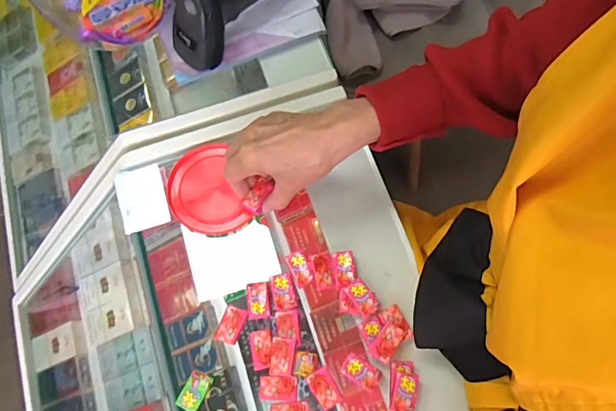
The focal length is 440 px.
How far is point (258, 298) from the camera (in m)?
0.433
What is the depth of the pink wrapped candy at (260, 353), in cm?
41.8
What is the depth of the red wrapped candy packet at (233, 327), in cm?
42.8
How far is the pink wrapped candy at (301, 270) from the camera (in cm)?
44.0
